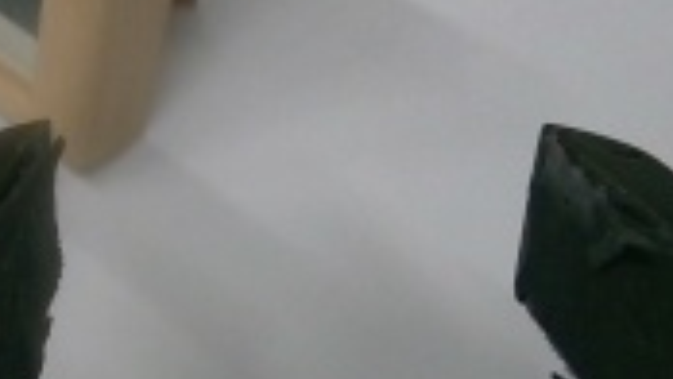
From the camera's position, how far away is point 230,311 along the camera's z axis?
0.651 feet

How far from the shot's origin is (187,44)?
24.4 centimetres

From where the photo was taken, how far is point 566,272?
9.6cm

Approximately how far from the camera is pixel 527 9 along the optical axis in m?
0.264

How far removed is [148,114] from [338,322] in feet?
0.254

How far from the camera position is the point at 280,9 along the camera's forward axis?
255 millimetres

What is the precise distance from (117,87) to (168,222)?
0.037 metres

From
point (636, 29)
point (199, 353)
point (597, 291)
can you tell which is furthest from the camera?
point (636, 29)

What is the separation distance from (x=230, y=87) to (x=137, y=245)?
5.6 cm

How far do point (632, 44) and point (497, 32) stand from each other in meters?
0.039

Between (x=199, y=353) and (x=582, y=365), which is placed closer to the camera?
(x=582, y=365)

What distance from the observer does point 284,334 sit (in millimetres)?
197

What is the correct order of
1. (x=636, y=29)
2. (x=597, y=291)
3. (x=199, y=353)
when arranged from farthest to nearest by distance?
(x=636, y=29) → (x=199, y=353) → (x=597, y=291)

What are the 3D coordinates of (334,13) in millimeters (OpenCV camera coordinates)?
(-1, -54, 256)

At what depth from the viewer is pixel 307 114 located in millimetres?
233

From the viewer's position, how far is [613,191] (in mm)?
88

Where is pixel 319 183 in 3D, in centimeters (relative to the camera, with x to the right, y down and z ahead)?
(-0.5, -0.2, 22.1)

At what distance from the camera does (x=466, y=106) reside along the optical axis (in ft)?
0.790

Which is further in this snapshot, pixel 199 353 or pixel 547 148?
pixel 199 353

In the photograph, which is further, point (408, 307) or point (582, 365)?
point (408, 307)

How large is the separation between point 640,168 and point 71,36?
132mm

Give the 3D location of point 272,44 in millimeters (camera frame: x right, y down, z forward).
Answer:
(-19, -43, 247)

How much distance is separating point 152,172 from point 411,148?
6.9 cm
